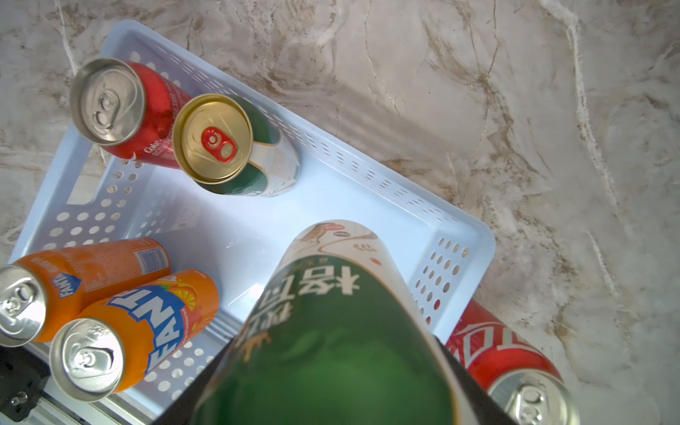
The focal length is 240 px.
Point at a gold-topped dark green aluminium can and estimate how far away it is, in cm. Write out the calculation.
Pixel: (234, 154)
Edge pixels: (199, 185), (266, 118)
Size in pixels = √((266 - 199)² + (185 - 118)²) = 95 px
Actual size ≈ 6.0 cm
Depth = focal length × actual size / size in pixels = 240 × 6.0 / 95 = 15.2 cm
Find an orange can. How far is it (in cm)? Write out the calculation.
Pixel: (135, 326)
Edge pixels: (107, 298), (159, 362)
Size in pixels = √((159 - 107)² + (362 - 298)²) = 82 px
Actual size ≈ 5.9 cm
Depth = focal length × actual size / size in pixels = 240 × 5.9 / 82 = 17.3 cm
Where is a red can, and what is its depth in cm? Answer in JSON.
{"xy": [126, 103], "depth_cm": 16.0}
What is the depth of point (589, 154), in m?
0.241
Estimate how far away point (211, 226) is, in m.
0.273
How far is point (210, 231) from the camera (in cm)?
27.3
